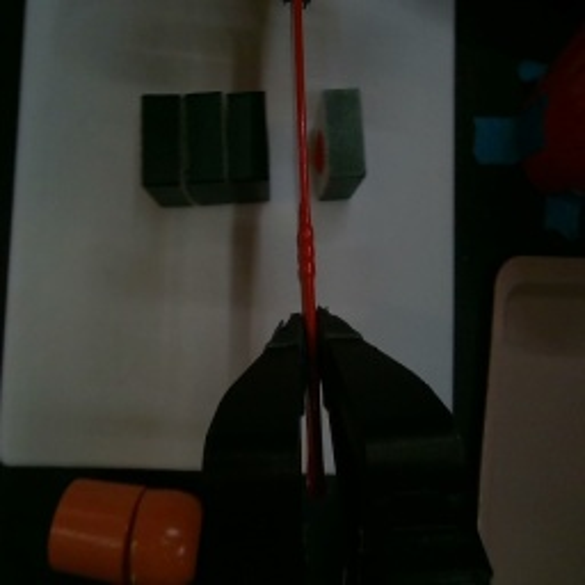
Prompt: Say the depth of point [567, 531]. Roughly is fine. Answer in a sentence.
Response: Point [567, 531] sits about 22 cm away.

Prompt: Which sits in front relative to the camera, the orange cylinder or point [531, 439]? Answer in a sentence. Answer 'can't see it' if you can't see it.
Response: That would be the orange cylinder.

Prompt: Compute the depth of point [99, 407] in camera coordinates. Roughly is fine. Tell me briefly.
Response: About 20 cm.

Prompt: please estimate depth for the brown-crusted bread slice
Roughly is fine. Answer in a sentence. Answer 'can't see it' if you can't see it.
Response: can't see it

